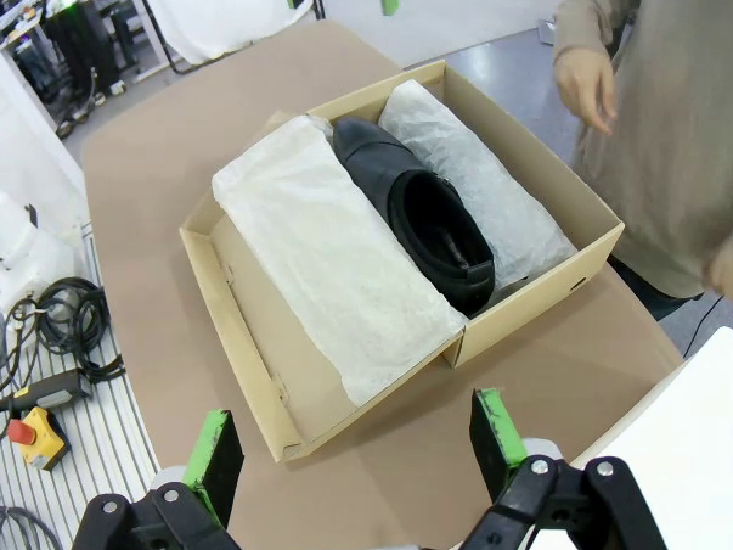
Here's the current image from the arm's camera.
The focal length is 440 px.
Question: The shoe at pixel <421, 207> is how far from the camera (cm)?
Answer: Approximately 43.3 cm

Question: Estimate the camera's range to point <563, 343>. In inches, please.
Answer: Approximately 18.2 in

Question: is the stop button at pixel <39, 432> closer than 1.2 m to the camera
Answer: Yes

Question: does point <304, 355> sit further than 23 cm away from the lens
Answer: Yes

